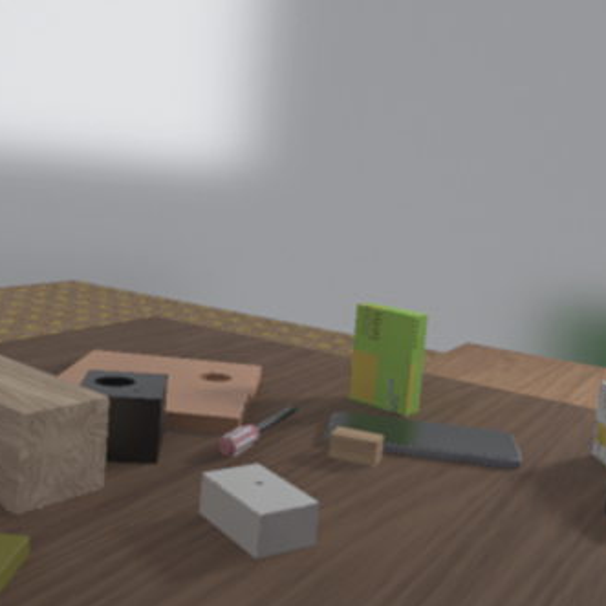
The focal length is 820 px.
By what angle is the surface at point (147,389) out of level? 1°
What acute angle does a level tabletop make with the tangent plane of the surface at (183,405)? 2°
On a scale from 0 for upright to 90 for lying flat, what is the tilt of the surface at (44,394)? 90°
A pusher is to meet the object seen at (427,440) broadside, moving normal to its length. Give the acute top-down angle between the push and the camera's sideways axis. 83°
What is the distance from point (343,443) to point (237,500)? 6 inches
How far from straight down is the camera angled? 81°
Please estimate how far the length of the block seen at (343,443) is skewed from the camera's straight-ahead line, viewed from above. 70°
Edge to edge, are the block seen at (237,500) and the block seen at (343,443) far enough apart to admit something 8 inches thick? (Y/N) N
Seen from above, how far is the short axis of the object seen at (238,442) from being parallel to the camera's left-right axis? 23°
